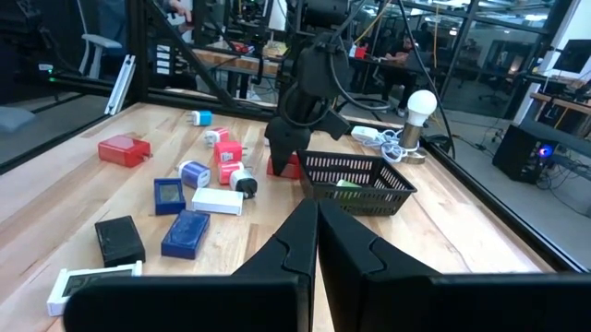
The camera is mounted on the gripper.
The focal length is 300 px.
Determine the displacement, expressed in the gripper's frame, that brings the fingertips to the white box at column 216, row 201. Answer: left 4.3 inches, then down 4.7 inches, then forward 9.6 inches
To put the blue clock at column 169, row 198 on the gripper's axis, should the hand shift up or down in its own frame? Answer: down
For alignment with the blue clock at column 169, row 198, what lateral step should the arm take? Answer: left 6.5 inches
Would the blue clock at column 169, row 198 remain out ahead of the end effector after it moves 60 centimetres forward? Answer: no
